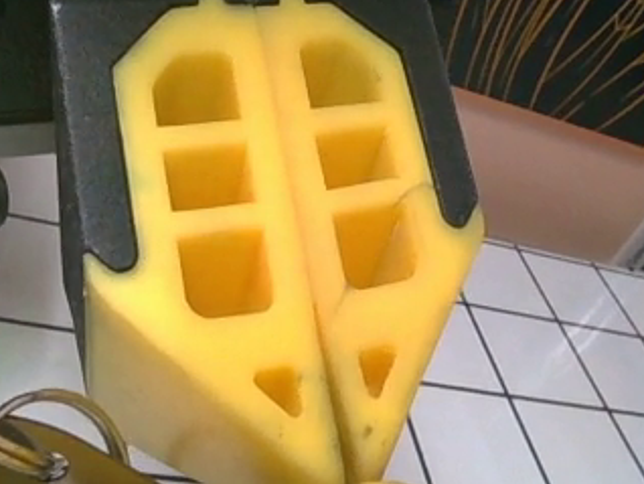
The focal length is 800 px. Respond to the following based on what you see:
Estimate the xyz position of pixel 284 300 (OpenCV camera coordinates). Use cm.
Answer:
(-0.4, 0.7, 9.2)

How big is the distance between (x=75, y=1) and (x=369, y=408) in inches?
2.40

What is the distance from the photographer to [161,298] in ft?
0.290

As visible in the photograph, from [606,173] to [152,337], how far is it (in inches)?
33.82

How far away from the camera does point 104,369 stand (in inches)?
3.84

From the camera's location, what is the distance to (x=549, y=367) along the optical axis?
676 millimetres

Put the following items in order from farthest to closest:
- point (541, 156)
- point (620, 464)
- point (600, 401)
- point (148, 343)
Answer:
1. point (541, 156)
2. point (600, 401)
3. point (620, 464)
4. point (148, 343)

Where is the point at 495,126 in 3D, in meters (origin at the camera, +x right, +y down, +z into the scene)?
(0.172, -0.115, 0.806)

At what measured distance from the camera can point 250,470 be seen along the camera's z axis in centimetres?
9.4

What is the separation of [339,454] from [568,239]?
0.879 m

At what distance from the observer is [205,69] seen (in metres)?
0.102

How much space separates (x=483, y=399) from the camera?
0.607 meters

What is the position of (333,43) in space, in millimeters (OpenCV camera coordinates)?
(1, -26, 105)

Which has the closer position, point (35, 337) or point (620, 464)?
point (35, 337)

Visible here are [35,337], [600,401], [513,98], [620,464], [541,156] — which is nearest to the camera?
[35,337]

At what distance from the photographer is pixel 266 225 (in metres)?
0.095

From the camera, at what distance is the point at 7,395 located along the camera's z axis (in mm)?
435

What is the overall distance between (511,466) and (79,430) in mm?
298

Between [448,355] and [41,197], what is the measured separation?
331 millimetres

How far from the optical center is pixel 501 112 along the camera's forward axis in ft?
2.617

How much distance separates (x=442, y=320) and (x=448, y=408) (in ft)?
1.653

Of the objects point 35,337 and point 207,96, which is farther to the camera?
point 35,337
